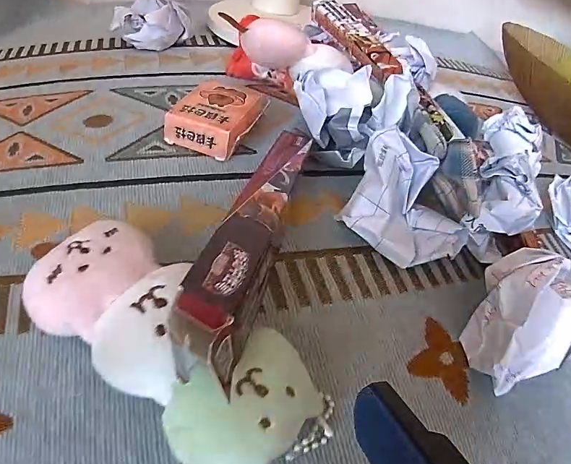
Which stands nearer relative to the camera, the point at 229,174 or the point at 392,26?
the point at 229,174

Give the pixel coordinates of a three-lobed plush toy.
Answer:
(162, 345)

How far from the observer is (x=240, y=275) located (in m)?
0.129

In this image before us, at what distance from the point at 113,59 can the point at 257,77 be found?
0.386ft

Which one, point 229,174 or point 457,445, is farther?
point 229,174

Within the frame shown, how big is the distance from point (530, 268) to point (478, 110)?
10.96 inches

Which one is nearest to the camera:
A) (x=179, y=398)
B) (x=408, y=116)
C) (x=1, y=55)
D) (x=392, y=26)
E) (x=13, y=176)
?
(x=179, y=398)

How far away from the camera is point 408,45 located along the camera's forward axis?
28.2 cm

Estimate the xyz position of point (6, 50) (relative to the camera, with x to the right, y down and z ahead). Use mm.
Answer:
(-236, -169, 315)

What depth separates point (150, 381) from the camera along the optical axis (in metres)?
0.119

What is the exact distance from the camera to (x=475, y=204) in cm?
20.4

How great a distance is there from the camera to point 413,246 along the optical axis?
21.0 cm

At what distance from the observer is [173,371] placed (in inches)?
4.64

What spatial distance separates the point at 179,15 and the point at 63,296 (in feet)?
0.914

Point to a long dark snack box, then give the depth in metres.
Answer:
(243, 244), 0.142 metres

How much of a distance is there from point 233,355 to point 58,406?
68 mm

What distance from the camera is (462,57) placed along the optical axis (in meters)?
0.515

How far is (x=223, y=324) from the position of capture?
4.50 inches

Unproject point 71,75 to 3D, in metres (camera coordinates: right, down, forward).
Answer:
(-0.155, -0.122, 0.294)
